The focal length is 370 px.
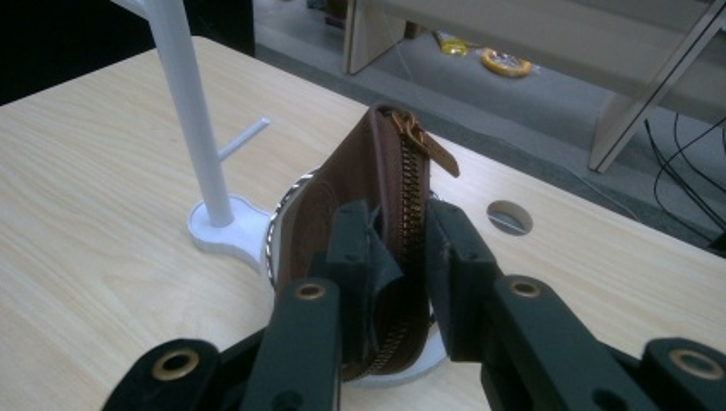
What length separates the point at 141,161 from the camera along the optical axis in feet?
1.272

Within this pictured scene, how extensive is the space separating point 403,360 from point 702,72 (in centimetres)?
162.0

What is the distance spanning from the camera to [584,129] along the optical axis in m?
1.816

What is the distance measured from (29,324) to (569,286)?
437mm

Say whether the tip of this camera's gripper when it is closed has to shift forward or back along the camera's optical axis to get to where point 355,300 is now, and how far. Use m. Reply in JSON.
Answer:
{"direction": "back", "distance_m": 0.036}

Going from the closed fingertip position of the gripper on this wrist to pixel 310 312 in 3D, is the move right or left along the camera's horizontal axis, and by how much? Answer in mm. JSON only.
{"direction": "left", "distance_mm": 18}

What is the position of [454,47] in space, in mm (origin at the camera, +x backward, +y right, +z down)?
(-2222, 553, -948)

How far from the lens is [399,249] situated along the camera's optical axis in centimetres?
10.2

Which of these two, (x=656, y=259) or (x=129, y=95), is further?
(x=129, y=95)

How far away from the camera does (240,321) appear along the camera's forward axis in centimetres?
28.5

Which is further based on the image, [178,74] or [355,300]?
[178,74]

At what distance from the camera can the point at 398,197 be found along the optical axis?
109mm

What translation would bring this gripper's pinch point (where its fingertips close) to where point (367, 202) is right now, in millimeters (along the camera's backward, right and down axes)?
(-5, -7, -7)

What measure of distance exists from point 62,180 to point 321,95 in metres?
0.310

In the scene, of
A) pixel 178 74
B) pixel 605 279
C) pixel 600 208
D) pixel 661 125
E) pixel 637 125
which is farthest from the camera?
pixel 661 125

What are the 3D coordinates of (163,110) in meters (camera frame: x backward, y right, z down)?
(-0.450, -0.241, -0.115)

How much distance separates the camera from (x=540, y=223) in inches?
15.50

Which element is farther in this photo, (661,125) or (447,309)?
(661,125)

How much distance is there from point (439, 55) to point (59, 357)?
2.250 meters

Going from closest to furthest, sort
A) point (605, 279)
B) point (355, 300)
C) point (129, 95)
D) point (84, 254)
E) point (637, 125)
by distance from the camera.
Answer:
point (355, 300) < point (84, 254) < point (605, 279) < point (129, 95) < point (637, 125)

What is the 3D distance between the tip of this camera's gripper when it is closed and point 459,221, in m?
0.025

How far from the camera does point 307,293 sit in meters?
0.071

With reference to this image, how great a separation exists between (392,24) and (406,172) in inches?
82.92

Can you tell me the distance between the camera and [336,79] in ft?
6.113

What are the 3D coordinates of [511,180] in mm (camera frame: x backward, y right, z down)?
(-437, 175, -29)

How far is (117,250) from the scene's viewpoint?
1.028ft

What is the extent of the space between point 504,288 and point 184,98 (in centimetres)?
23.3
